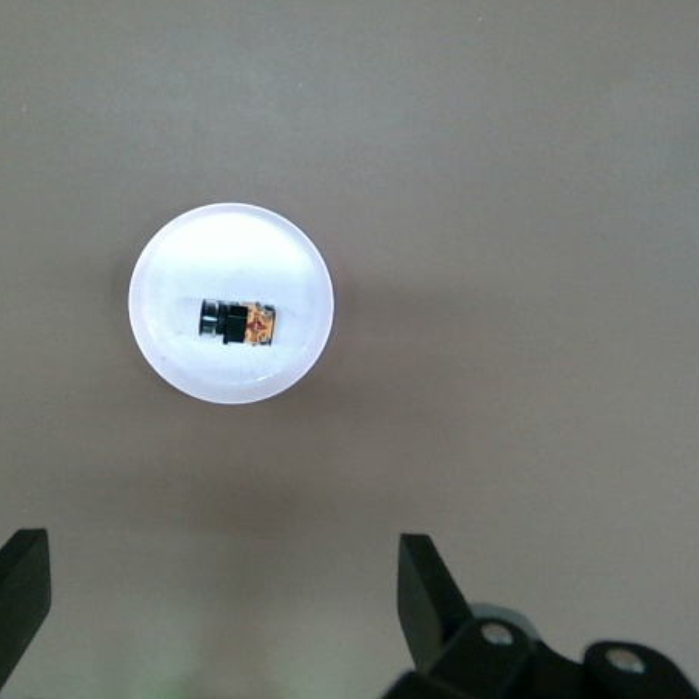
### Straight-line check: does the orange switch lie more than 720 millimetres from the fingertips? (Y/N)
N

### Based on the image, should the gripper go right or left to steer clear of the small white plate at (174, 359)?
right

